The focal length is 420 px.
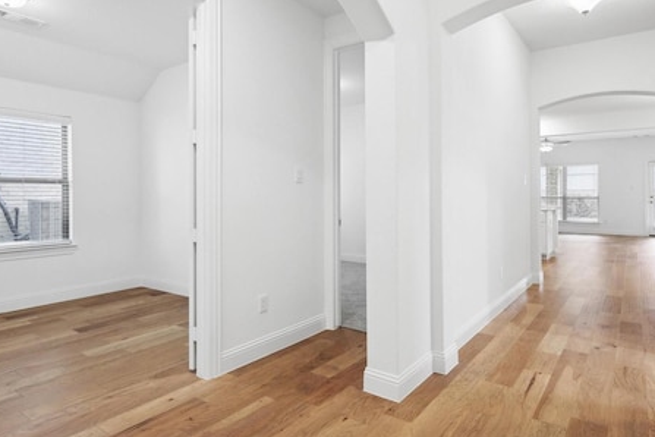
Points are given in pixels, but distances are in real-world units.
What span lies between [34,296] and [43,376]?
205 centimetres

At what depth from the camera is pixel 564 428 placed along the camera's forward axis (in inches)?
78.4

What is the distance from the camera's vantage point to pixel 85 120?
15.4 feet

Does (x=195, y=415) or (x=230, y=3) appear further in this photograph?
(x=230, y=3)

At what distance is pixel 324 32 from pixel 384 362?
2611 mm

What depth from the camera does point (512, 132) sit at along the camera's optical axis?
4337 mm

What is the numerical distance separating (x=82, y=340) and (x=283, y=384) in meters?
1.82

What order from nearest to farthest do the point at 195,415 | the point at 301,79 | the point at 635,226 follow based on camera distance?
the point at 195,415 < the point at 301,79 < the point at 635,226

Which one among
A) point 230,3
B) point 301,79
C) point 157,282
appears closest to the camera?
point 230,3

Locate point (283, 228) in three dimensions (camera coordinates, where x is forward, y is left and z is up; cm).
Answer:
(312, 32, -6)

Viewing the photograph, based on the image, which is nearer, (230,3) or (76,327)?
(230,3)

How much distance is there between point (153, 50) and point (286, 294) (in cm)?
287

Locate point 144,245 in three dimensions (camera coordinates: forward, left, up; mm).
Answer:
(5196, 2232, -316)

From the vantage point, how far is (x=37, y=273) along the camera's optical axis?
14.4 feet

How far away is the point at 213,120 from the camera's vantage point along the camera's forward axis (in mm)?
2560

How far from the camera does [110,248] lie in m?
4.98

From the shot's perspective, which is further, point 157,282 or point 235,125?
point 157,282

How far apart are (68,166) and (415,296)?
4.18 m

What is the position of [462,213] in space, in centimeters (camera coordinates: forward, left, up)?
(297, -96, 4)

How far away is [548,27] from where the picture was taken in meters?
4.18

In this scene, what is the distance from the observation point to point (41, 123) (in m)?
4.46

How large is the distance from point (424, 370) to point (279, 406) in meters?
0.86

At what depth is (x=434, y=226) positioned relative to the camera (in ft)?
8.34
